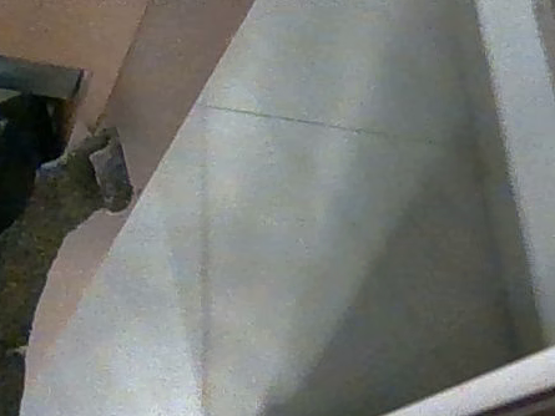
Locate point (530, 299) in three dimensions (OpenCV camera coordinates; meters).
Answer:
(0.458, 0.164, 1.450)

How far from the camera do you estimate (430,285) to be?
140.6 cm

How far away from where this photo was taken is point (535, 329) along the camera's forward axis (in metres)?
1.433

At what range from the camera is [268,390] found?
125.7 cm

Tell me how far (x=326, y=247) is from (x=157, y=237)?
0.931ft

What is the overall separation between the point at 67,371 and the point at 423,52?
2.927ft

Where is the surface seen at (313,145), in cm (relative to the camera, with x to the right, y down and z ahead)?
(6.5, -11.3, 141.5)

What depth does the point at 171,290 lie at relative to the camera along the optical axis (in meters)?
1.243

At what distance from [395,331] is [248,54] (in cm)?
54.6

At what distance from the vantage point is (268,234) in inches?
52.29

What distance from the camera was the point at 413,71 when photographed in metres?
1.544

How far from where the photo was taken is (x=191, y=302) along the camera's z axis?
125.0 centimetres

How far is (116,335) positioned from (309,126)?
49.3cm

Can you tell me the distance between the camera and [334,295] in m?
1.339

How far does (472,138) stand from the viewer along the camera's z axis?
1.541m

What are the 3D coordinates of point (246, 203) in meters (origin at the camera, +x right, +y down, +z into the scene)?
(-0.050, -0.010, 1.333)

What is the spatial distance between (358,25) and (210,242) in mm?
548

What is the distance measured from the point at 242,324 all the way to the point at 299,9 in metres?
0.612
